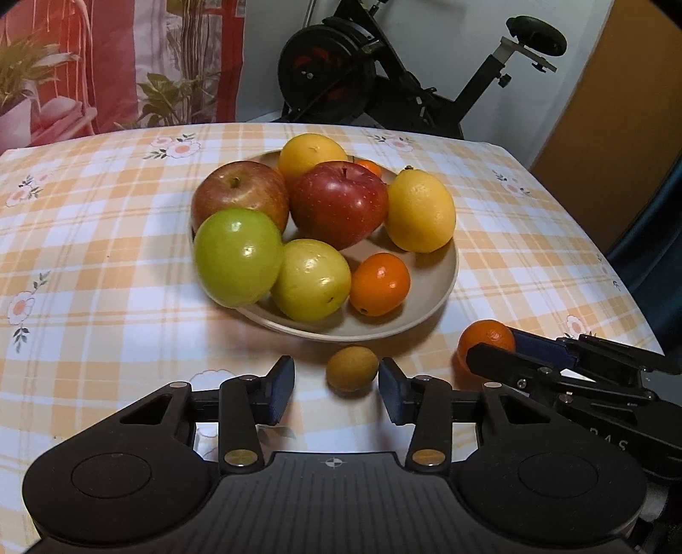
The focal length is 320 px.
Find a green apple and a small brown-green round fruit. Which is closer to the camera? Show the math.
Green apple: at (238, 245), depth ≈ 13.9 cm
Small brown-green round fruit: at (354, 366), depth ≈ 16.3 cm
Comparison: 13.9 < 16.3
Answer: green apple
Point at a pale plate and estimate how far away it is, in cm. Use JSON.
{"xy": [432, 272], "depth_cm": 23.0}
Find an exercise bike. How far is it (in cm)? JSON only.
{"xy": [330, 81], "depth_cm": 108.6}
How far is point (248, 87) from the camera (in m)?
1.203
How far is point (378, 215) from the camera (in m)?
0.206
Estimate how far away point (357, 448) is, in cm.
15.7
